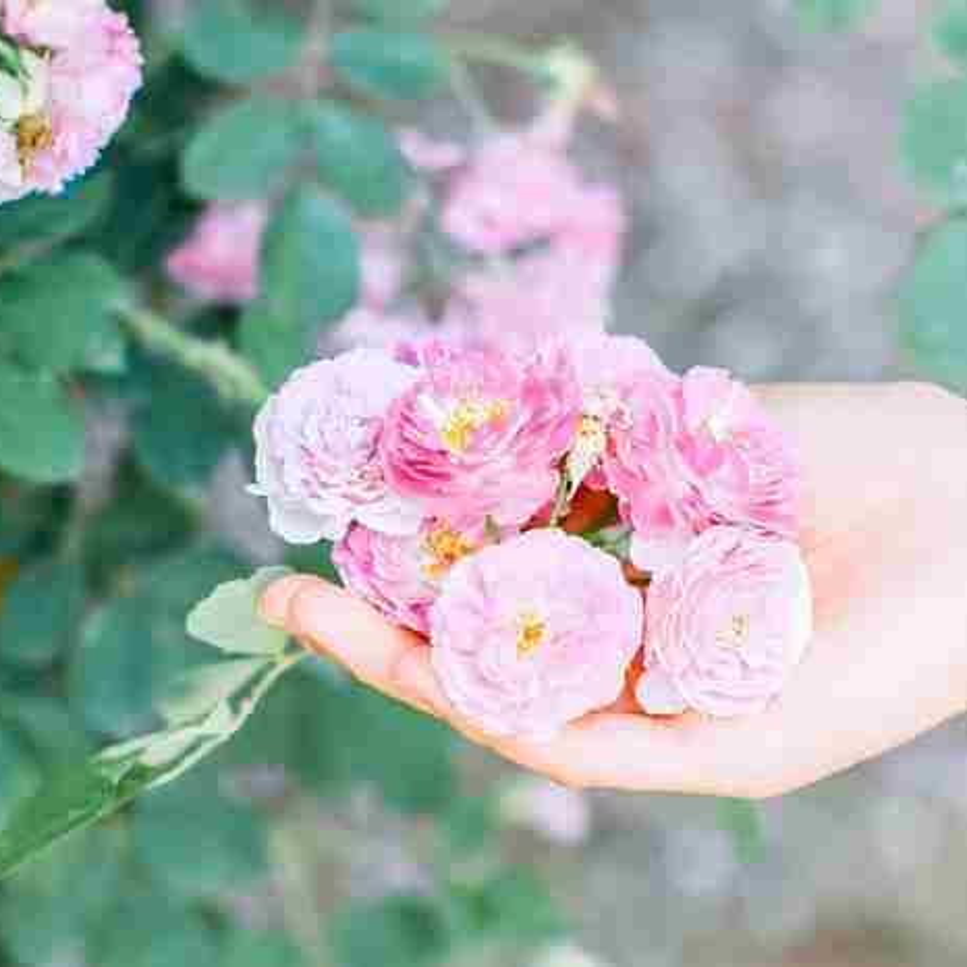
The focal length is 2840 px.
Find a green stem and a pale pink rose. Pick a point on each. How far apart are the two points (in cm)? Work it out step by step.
Green stem: pixel (198, 355), depth ~ 71.0 cm
Pale pink rose: pixel (534, 633), depth ~ 56.6 cm
Difference across the image ~ 10.8 cm
Depth difference = 71.0 - 56.6 = 14.4 cm
Straight-line distance = sqrt(difference across the image**2 + depth difference**2) = sqrt(10.8**2 + 14.4**2) = 18.0 cm
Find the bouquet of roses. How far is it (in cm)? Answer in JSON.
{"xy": [550, 521], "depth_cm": 58.7}
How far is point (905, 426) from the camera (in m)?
0.649
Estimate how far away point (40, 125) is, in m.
0.570
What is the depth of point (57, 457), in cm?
64.9
